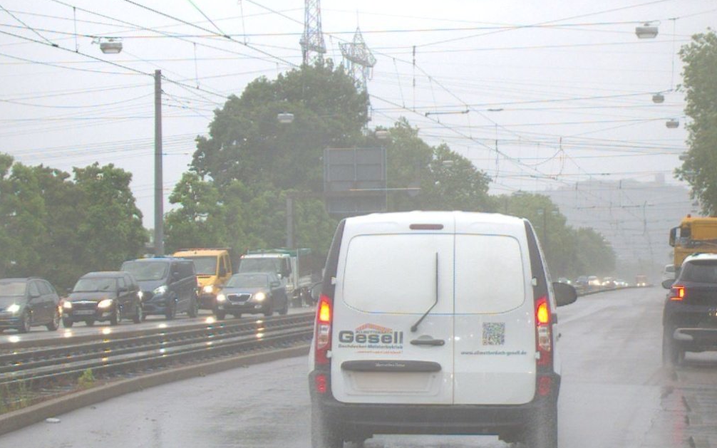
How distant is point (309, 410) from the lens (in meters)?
16.2

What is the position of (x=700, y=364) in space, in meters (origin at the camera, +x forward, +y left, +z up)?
(33.97, -4.76, -1.94)

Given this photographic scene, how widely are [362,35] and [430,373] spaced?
2.27 meters

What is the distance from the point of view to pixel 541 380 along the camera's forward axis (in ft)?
53.2

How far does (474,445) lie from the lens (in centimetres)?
1625

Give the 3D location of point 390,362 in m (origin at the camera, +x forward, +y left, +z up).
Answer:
(16.27, -0.21, -0.91)

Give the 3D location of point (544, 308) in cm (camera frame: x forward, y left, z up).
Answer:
(1624, -124, -55)

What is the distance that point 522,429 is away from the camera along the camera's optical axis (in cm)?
1622

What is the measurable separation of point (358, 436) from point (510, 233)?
169cm

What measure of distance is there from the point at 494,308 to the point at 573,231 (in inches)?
28.8

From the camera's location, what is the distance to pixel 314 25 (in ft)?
54.0

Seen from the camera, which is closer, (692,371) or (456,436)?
(456,436)

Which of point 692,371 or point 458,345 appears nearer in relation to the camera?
point 458,345

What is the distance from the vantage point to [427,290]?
16.2m

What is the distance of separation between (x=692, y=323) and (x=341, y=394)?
706 inches

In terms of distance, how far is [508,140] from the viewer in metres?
16.2

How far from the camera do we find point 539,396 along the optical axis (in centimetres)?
1621

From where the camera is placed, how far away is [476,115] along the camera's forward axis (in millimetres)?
16232

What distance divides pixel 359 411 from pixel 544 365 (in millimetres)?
1269

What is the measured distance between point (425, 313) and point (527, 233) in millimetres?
863

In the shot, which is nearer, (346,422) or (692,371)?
(346,422)
